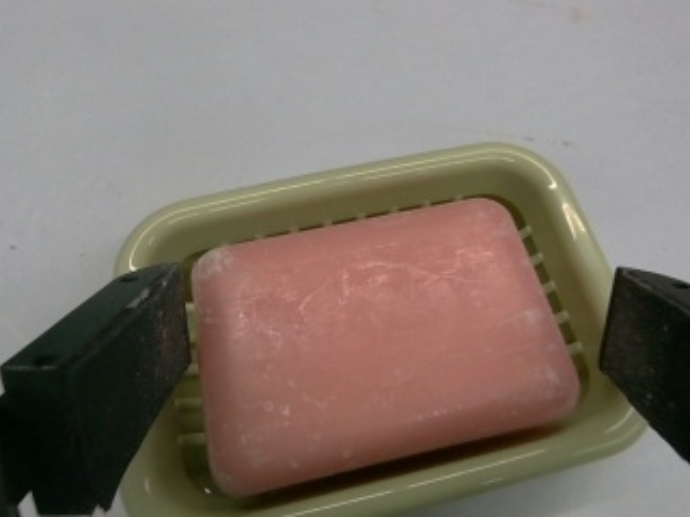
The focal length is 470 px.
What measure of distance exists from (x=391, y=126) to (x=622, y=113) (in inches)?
3.47

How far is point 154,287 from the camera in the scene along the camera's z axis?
0.081 m

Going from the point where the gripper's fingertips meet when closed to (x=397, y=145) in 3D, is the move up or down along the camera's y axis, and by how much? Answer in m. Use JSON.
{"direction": "up", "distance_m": 0.048}

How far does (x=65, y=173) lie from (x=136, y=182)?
2.7 centimetres

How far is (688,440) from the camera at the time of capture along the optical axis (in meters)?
0.072

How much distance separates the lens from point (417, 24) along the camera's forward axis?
0.195m

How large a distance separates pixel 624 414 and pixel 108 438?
102 mm

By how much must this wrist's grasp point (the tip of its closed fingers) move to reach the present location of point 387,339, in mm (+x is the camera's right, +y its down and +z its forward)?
(-2, 10, -17)

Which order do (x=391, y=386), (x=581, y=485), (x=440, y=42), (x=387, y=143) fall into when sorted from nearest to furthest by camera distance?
1. (x=391, y=386)
2. (x=581, y=485)
3. (x=387, y=143)
4. (x=440, y=42)

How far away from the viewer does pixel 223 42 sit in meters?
0.192

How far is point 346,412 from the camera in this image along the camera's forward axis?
91mm

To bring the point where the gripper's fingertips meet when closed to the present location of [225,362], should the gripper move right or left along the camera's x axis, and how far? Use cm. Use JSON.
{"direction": "left", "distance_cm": 3.5}

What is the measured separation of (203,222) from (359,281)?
0.161 feet

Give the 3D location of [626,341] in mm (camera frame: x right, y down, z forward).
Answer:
(51, 15, 84)

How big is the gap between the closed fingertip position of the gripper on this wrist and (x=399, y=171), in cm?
3.4

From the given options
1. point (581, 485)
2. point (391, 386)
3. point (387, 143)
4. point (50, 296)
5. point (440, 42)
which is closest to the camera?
point (391, 386)

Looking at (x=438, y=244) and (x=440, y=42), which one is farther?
(x=440, y=42)

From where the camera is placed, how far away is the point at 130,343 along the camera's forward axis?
71 mm

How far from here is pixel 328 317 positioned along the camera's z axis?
97 millimetres

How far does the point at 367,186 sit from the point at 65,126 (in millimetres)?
125

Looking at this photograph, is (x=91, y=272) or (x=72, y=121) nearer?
(x=91, y=272)

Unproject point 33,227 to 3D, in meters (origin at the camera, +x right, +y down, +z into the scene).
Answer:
(-0.106, -0.011, 0.157)

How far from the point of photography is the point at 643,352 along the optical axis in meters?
0.080

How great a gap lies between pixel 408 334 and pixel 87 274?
11.1 centimetres

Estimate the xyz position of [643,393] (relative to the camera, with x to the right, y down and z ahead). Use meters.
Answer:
(0.052, 0.023, 0.080)

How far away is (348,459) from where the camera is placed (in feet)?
0.301

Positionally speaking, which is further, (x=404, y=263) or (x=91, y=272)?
(x=91, y=272)
